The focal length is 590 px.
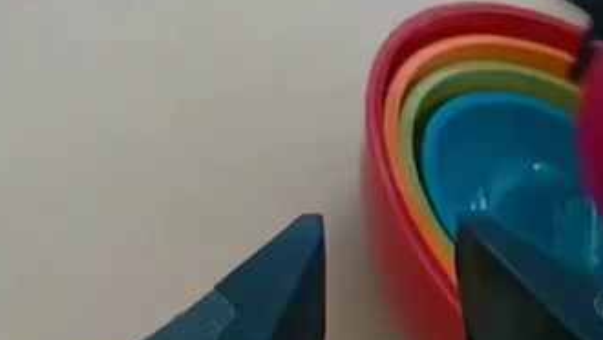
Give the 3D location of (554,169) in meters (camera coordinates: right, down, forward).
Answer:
(0.147, -0.001, 0.335)

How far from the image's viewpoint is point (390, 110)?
0.270 m

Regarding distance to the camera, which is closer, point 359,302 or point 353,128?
point 359,302

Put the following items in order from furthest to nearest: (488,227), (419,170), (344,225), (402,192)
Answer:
1. (344,225)
2. (419,170)
3. (402,192)
4. (488,227)

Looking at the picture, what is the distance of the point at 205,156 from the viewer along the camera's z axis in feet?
1.123

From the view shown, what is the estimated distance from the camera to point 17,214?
0.929ft

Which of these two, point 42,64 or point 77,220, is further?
point 42,64

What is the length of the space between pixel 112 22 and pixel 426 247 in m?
0.275

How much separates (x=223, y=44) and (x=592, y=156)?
263mm

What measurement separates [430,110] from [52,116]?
0.668 feet

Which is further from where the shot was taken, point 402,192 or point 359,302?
point 359,302

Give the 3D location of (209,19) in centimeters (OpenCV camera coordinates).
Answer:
(-6.6, -10.9, 42.6)

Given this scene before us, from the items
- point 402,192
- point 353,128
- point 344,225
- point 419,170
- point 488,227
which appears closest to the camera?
point 488,227

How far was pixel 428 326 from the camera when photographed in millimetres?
222

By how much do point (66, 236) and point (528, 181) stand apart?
24.6cm

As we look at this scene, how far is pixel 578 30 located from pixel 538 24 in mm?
28

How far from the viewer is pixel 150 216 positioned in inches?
11.99

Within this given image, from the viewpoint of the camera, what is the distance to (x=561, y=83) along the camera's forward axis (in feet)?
1.132

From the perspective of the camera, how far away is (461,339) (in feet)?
0.664

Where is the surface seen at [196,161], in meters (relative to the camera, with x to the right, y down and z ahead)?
(-0.058, -0.005, 0.337)

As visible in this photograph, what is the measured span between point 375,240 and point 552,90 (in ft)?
0.560

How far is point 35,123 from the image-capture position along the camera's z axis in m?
0.319

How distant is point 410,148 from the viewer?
27.0 centimetres
